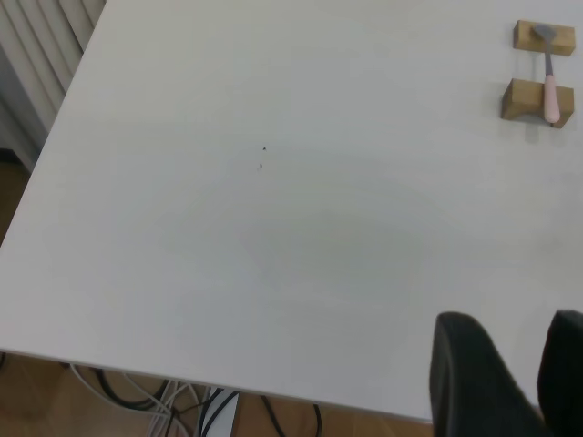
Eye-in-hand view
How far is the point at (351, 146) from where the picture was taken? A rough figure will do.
approx. 22 inches
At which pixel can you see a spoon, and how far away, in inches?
(549, 96), 21 inches
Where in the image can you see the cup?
no cup in this image
